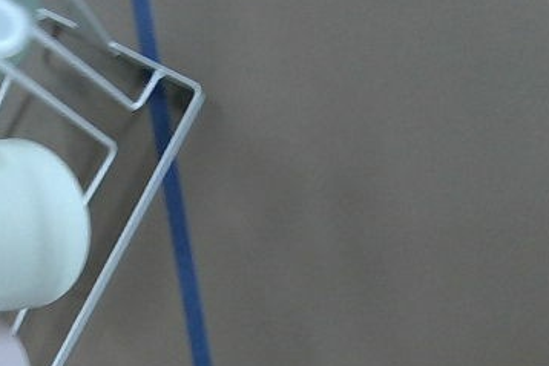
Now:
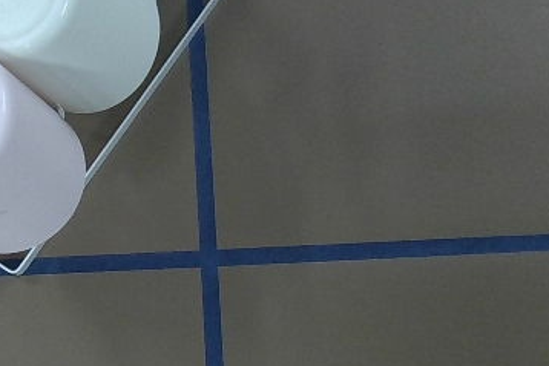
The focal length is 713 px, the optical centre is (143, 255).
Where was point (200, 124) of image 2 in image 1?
[185, 269]
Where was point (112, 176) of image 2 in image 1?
[97, 336]
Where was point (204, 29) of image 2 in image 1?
[177, 162]
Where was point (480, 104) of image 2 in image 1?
[517, 205]
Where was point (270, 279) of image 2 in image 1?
out of view
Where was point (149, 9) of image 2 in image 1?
[68, 203]
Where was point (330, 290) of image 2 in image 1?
out of view
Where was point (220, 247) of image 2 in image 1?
out of view
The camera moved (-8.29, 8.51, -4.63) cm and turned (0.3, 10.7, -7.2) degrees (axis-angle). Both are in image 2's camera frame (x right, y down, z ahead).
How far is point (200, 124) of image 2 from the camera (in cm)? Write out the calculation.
Same point in image 1: (185, 269)
Lens distortion: small
With the camera's turn undone = (185, 269) rotated by (-0.3, -10.7, 7.2) degrees = (49, 270)
Parallax in x = 49 - 200 = -151 px
Pixels from centre = 49 - 143 = -94 px
Depth = (focal length * move right - pixels from centre * move ahead) / parallax = (713 * (-8.29) - (-94) * (-4.63)) / (-151) = (-5910.77 - 435.22) / (-151) = -6345.99 / (-151) = 42.0 cm
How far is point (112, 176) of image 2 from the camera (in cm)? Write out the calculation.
Same point in image 1: (97, 336)
Lens distortion: small
With the camera's turn undone = (97, 336) rotated by (-0.3, -10.7, 7.2) degrees = (-50, 327)
Parallax in x = -50 - 112 = -162 px
Pixels from centre = -50 - 143 = -193 px
Depth = (focal length * move right - pixels from centre * move ahead) / parallax = (713 * (-8.29) - (-193) * (-4.63)) / (-162) = (-5910.77 - 893.59) / (-162) = -6804.36 / (-162) = 42.0 cm
